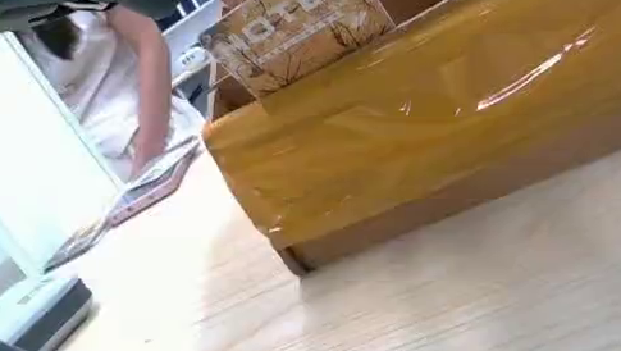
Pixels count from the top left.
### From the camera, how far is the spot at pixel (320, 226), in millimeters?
Looks like 204 millimeters.

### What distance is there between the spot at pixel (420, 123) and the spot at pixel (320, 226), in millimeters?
I'd say 51 millimeters.

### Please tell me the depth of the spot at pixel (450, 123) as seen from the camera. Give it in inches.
It's about 7.2 inches away.

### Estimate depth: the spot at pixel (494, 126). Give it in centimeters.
I'd estimate 18.3 centimeters.

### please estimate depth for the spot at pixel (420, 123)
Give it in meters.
It's about 0.183 meters away.

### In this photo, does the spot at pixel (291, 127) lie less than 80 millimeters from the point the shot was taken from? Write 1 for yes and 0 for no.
0

